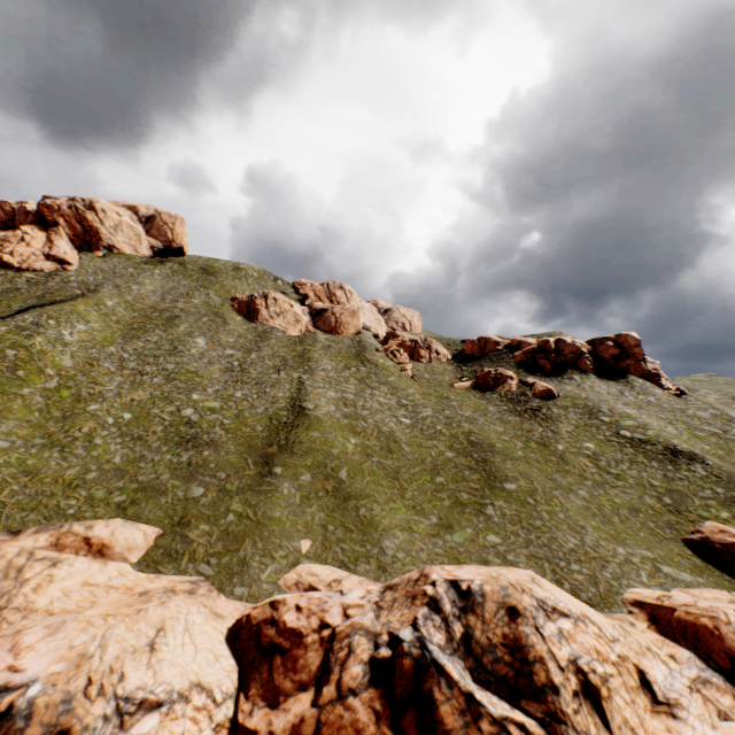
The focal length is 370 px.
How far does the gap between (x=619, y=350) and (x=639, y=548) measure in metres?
42.0

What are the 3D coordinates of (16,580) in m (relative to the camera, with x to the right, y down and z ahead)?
(-17.95, 10.90, 18.80)

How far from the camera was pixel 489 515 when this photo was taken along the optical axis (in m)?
29.6

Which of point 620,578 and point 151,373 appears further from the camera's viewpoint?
point 151,373

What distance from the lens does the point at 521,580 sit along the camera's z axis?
701 inches

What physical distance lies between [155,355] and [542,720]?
2047 inches

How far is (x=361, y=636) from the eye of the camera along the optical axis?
1520 centimetres

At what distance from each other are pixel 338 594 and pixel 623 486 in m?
31.2

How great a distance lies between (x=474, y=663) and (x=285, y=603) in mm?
8468

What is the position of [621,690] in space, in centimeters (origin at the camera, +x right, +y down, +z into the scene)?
(1013, 1287, 1463)

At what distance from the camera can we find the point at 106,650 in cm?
1361

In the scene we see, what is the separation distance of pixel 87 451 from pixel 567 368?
6122 cm

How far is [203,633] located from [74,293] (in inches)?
2488

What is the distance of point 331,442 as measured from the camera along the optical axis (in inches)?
1438

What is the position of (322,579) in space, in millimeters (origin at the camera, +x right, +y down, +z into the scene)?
(-2818, 13162, 22828)

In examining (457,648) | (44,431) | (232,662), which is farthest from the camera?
(44,431)

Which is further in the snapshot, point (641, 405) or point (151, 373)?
point (641, 405)

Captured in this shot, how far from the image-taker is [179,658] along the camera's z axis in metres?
14.5

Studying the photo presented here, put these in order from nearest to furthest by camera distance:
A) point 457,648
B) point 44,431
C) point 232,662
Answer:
point 457,648
point 232,662
point 44,431

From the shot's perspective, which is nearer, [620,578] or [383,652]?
[383,652]

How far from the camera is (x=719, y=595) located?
22750mm

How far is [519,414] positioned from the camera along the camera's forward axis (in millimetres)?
48375

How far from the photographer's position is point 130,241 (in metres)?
77.4
